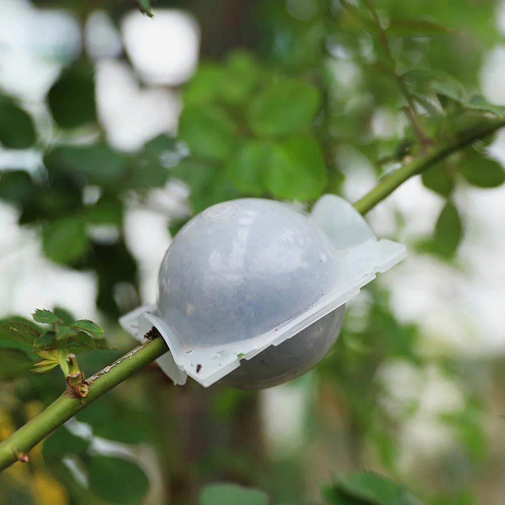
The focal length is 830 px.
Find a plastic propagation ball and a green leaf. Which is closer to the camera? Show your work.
Plastic propagation ball: pixel (259, 290), depth ≈ 24.5 cm
Green leaf: pixel (88, 163), depth ≈ 37.3 cm
Compare the depths: 24.5 < 37.3
Answer: plastic propagation ball
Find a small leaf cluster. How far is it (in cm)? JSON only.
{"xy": [250, 133], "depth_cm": 36.3}
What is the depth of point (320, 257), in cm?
25.5
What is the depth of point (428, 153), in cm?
30.0
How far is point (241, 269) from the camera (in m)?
0.245
